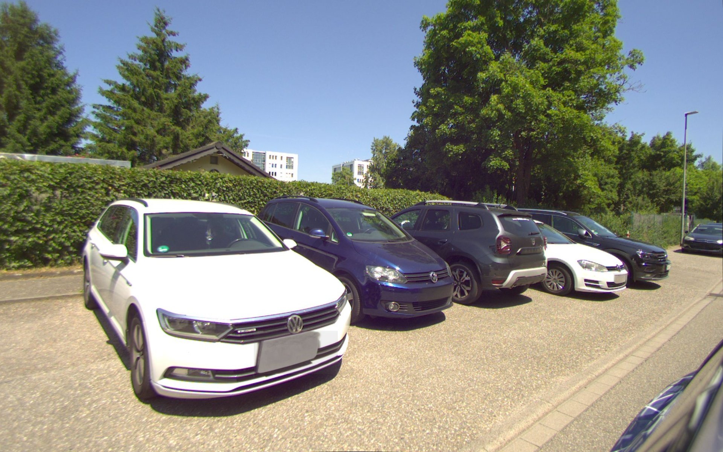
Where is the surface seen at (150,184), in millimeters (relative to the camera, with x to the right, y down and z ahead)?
(-4144, -712, 7499)

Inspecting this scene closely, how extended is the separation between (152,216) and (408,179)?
878 inches

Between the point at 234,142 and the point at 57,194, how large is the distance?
20963 mm

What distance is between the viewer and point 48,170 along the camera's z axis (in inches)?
259

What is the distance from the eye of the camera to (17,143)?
65.8 ft

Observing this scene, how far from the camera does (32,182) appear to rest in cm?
643

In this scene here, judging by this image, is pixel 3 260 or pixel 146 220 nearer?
pixel 146 220

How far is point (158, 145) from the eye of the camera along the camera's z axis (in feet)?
61.6

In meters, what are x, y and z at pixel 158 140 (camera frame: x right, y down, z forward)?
(-10.08, -3.97, 19.01)

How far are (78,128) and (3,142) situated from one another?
3568mm

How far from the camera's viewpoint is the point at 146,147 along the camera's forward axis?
19066mm

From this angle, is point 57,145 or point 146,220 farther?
point 57,145

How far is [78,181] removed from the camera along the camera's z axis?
22.3 feet

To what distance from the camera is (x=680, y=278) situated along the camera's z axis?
1035 centimetres

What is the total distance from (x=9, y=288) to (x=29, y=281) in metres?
0.56

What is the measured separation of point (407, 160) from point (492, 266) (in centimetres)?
1870

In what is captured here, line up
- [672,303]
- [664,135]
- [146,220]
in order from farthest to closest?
[664,135]
[672,303]
[146,220]

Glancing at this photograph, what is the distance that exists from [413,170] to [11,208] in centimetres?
2112

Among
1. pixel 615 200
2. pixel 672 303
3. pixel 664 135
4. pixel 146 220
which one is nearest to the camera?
pixel 146 220

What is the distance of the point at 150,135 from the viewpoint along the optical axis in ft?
60.2

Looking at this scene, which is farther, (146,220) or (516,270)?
(516,270)

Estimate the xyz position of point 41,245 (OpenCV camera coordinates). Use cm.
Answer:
(-565, 41, 672)

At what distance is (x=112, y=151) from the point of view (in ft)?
60.0
